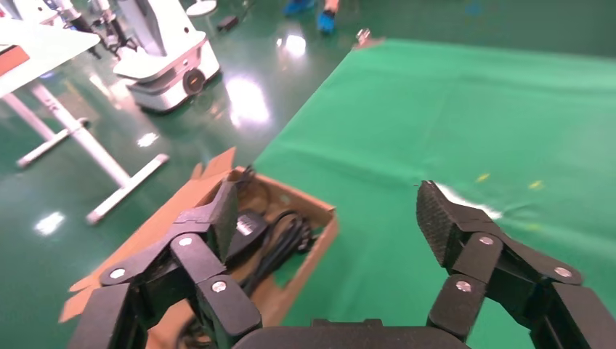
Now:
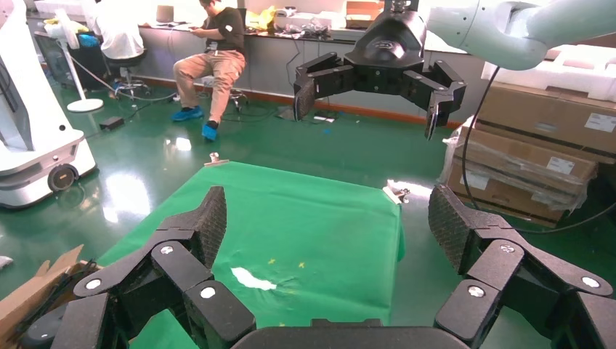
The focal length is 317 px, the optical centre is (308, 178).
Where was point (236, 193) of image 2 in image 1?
[405, 82]
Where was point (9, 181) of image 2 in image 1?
[154, 87]
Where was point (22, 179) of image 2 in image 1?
[163, 85]
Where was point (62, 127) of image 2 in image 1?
[186, 29]
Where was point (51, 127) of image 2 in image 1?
[177, 30]
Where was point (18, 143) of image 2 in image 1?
[154, 49]
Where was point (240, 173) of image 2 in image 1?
[403, 54]
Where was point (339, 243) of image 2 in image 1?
[593, 154]
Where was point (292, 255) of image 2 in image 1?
[514, 169]
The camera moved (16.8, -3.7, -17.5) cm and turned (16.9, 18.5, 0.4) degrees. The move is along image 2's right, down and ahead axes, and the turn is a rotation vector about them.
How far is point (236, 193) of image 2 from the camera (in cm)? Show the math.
Match in image 1: (405, 82)
Lens distortion: small
With the camera's turn undone = (405, 82) rotated by (-16.9, -18.5, -0.4) degrees = (297, 181)
Disparity in x = 297 − 236 = 61 px
Pixels from centre = 297 − 308 = -11 px
Depth = (focal length × move right − pixels from centre × move ahead) ÷ disparity = (317 × 16.8 − (-11) × (-17.5)) ÷ 61 = (5325.6 − 192.5) ÷ 61 = 5133.1 ÷ 61 = 84.1 cm
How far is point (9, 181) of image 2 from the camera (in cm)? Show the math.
Match in image 1: (154, 87)
Lens distortion: small
With the camera's turn undone = (154, 87) rotated by (-16.9, -18.5, -0.4) degrees = (9, 175)
Disparity in y = 175 − 181 = -6 px, too small to triangulate
Estimated depth ≈ 179.9 cm
